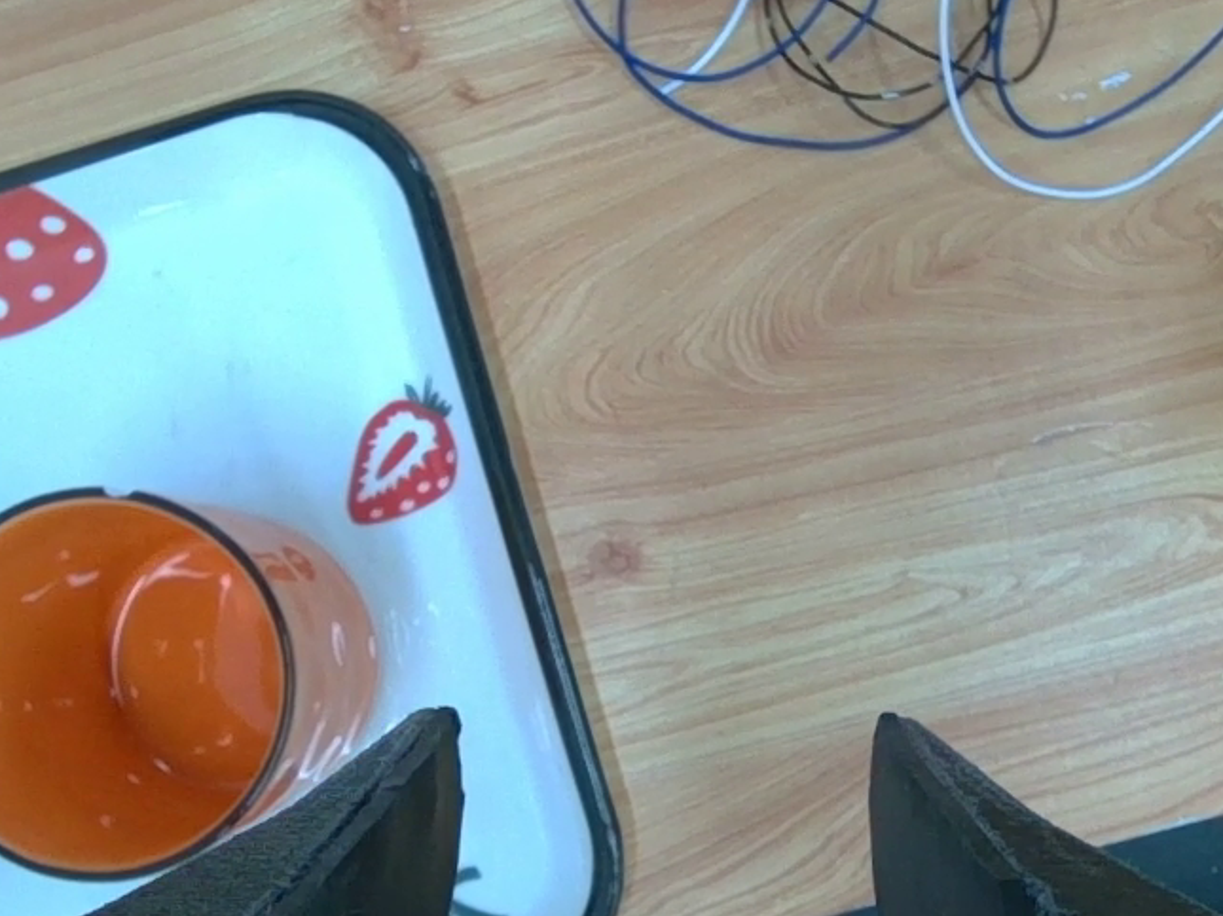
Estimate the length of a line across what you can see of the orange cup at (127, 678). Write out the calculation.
True size ≈ 9.1 cm
Edges: (32, 866), (215, 508)
Size in the image = √((215 − 32)² + (866 − 508)²) = 402 px
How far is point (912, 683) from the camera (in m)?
0.35
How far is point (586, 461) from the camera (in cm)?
35.6
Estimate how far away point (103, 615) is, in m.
0.34
